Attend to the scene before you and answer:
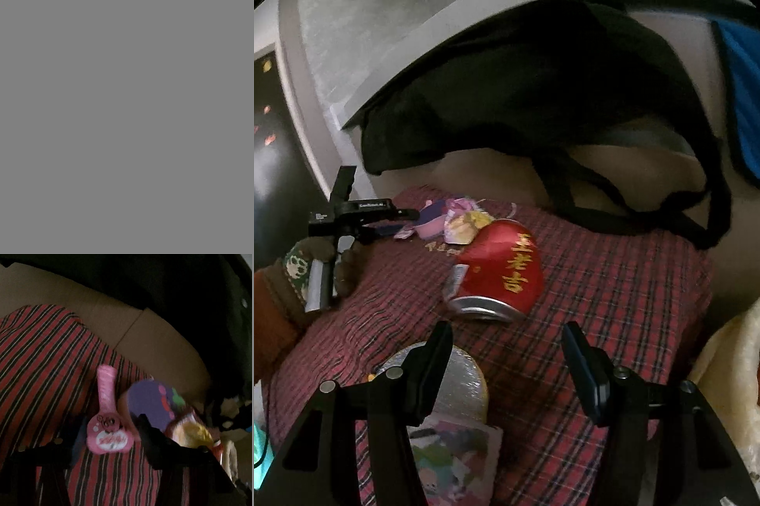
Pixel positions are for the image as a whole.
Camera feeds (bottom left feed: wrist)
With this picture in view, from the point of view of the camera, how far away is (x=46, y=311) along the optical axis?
0.135 meters

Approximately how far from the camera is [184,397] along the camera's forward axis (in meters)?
0.272

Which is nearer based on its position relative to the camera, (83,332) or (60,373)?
(60,373)

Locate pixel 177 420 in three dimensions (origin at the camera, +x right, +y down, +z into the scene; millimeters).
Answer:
(71, 54, 159)

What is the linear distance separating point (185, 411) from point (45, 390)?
18.0 cm

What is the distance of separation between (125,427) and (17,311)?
0.668 feet

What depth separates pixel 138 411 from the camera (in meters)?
0.130

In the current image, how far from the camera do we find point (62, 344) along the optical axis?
0.138m

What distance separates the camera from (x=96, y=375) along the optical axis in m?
0.159

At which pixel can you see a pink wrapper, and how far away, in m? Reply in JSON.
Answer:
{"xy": [107, 421], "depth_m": 0.109}

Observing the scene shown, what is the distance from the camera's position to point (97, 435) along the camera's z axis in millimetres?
98

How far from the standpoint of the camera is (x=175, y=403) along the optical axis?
0.577 feet

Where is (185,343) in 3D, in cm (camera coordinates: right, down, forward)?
(9.9, -6.0, 19.1)

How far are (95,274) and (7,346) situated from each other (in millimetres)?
131

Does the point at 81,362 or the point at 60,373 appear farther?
the point at 81,362

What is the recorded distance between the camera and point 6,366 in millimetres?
87

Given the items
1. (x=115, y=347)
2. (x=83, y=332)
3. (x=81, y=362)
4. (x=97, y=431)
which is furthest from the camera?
(x=115, y=347)

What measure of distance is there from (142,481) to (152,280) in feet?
0.761
